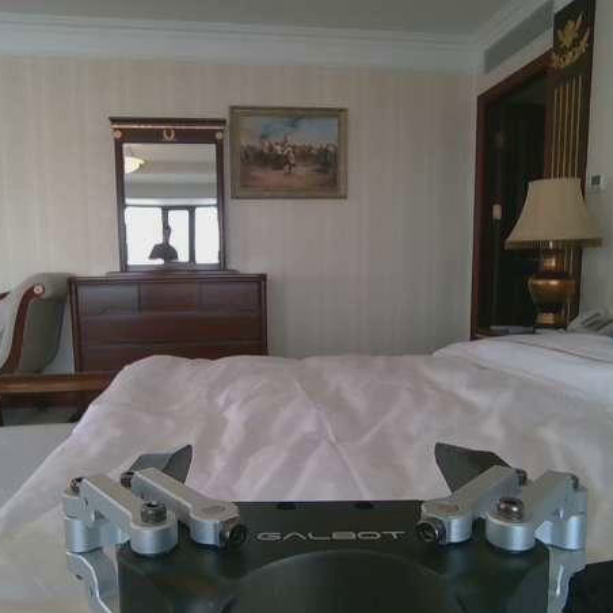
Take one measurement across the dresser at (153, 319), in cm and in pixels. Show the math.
Physical size ~ 114.6 cm
Edge pixels: (71, 324), (265, 313)
Size in pixels = sqrt((265 - 71)**2 + (324 - 313)**2) = 194 px
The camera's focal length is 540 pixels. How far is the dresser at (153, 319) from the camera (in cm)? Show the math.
Distance from the camera = focal length * physical size / size in pixels = 540 * 114.6 / 194 = 319.0 cm
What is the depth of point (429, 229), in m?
3.884
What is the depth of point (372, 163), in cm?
376.9
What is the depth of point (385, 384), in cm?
134.3
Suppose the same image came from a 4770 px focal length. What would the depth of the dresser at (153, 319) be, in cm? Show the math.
Distance from the camera = focal length * physical size / size in pixels = 4770 * 114.6 / 194 = 2817.7 cm
